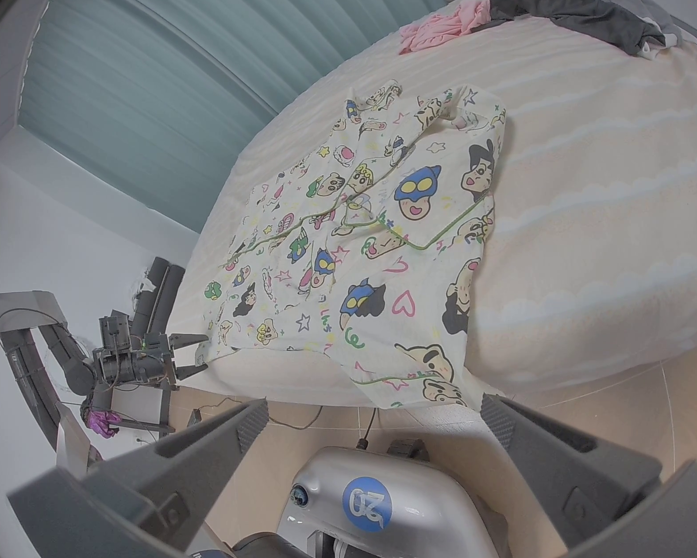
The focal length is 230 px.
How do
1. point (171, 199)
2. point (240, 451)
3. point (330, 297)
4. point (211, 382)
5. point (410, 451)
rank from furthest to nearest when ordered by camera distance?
1. point (171, 199)
2. point (211, 382)
3. point (410, 451)
4. point (330, 297)
5. point (240, 451)

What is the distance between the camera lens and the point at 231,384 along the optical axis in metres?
0.406

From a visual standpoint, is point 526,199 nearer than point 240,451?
No

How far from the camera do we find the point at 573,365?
123 millimetres

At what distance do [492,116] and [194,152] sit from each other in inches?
82.78

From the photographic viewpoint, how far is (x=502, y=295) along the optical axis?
147 millimetres

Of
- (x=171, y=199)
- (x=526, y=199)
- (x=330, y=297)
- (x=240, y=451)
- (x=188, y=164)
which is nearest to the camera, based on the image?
(x=240, y=451)

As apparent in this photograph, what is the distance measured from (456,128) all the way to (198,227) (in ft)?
8.894

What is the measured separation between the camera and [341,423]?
25.50 inches

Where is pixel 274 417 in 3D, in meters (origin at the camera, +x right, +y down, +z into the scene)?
(-0.314, 0.566, 0.836)

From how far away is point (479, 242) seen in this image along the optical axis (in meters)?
0.162

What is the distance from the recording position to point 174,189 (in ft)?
5.873

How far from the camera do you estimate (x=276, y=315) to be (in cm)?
30.0

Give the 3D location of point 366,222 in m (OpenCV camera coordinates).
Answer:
(0.019, -0.062, 0.251)

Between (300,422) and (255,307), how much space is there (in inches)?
24.51

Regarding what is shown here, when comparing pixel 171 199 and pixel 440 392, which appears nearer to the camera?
pixel 440 392

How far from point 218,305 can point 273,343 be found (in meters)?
0.228

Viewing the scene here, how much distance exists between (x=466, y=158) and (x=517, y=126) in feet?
0.337

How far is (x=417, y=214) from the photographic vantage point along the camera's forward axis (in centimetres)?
20.5

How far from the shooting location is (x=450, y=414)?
490 mm

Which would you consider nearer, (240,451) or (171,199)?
(240,451)

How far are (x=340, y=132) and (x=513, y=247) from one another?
1.223 feet

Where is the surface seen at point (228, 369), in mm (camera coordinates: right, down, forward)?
(-221, 160, 375)
